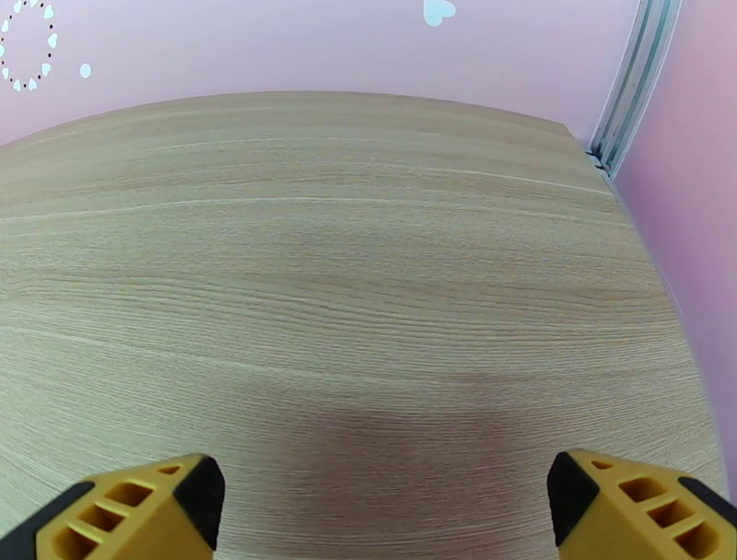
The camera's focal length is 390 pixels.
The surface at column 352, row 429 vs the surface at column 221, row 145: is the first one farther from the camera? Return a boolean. false
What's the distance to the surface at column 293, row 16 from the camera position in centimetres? 31.6 centimetres
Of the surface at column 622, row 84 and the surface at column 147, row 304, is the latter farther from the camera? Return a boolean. false
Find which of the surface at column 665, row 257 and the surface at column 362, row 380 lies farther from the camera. the surface at column 665, row 257
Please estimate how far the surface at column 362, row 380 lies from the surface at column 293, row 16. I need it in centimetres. 36.2 centimetres
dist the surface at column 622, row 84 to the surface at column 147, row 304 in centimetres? 51.8 centimetres
